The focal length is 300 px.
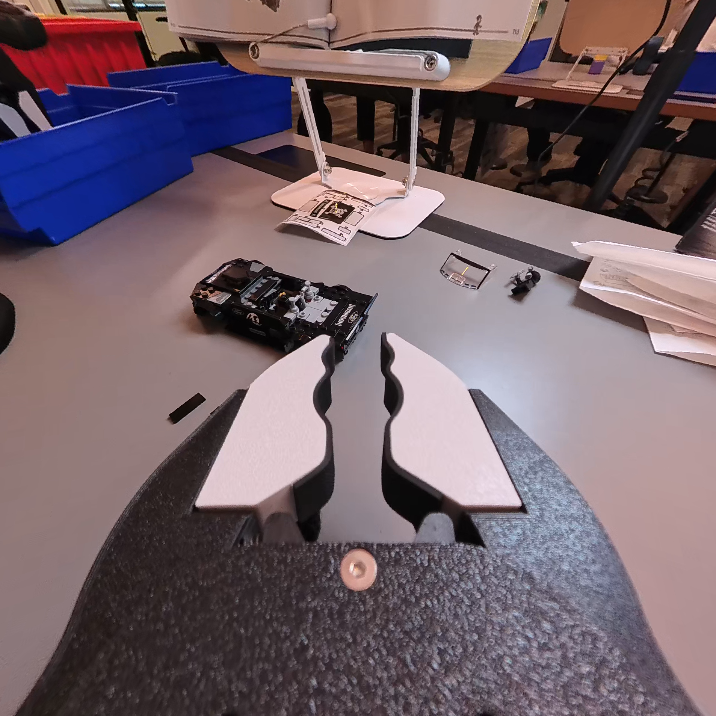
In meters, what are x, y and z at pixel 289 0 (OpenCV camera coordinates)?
(-0.066, -0.337, 0.284)

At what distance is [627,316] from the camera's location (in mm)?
289

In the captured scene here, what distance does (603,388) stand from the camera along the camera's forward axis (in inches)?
9.23

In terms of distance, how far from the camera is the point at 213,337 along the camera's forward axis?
267 mm

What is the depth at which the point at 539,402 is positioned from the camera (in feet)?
0.741

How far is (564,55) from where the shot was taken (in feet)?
5.154

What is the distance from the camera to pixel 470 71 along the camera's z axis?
0.285 m

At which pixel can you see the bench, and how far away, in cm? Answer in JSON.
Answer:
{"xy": [544, 387], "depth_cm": 23.5}

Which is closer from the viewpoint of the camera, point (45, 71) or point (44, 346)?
point (44, 346)

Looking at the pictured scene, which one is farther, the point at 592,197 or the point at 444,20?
the point at 592,197

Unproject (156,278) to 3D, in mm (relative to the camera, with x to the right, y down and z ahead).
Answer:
(-216, -85, 323)

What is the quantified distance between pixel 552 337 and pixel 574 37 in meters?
1.626

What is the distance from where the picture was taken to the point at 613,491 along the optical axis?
0.185 m

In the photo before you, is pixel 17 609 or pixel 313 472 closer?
pixel 313 472

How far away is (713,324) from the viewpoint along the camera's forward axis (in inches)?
9.83

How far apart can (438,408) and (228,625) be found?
0.065m

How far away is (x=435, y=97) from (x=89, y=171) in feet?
6.165

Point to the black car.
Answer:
(279, 305)

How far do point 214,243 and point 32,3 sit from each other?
19.423 feet
